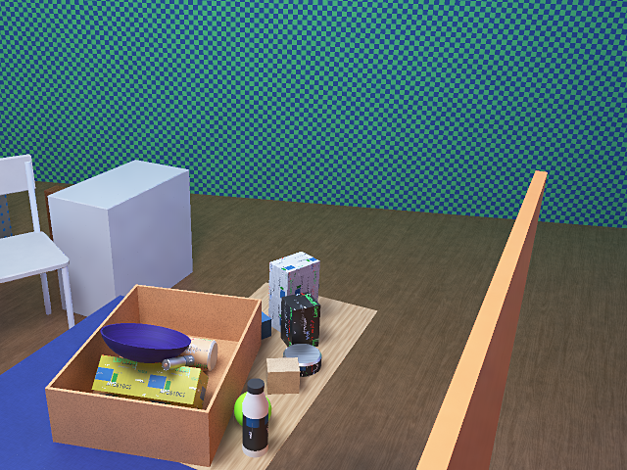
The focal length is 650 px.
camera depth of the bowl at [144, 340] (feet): 4
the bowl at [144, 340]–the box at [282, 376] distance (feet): 1
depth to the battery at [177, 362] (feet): 4
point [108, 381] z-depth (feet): 4
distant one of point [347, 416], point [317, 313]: point [347, 416]
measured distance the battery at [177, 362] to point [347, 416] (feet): 5
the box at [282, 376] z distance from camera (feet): 4
